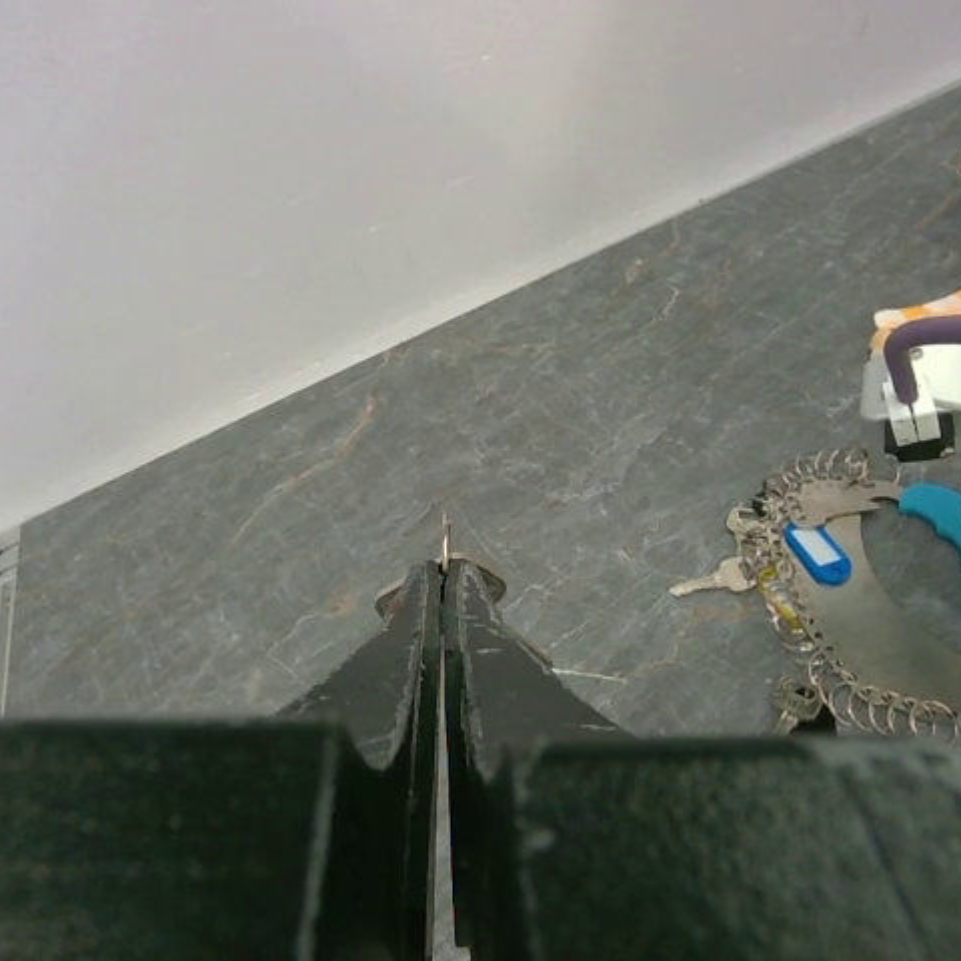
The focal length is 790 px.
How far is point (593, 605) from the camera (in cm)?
48.4
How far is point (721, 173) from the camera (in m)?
0.769
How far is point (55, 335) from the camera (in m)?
0.654
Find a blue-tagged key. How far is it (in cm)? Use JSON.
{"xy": [827, 561], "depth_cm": 45.3}
